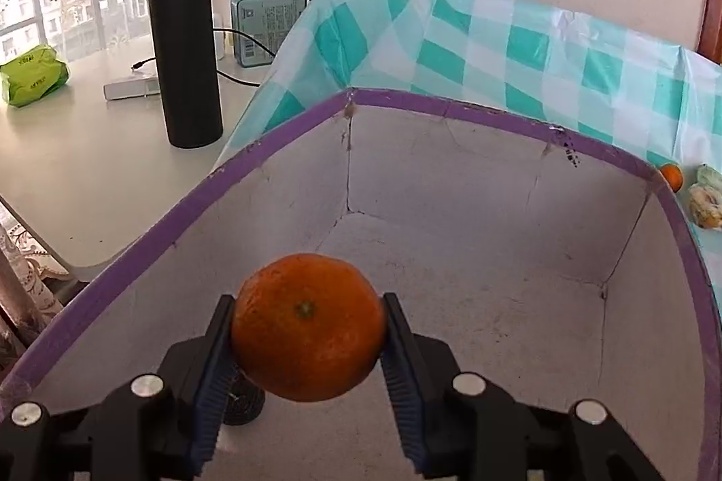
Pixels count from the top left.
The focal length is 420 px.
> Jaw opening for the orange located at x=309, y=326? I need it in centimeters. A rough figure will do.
About 4 cm.
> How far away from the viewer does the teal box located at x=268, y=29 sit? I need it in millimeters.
It's roughly 654 mm from the lens.
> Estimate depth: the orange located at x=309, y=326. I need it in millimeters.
It's roughly 94 mm from the lens.
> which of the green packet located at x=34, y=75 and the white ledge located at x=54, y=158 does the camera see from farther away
the green packet
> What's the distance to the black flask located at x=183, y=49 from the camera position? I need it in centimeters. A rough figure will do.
I'd estimate 39 cm.
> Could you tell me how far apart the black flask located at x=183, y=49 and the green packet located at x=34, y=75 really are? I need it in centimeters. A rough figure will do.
roughly 44 cm
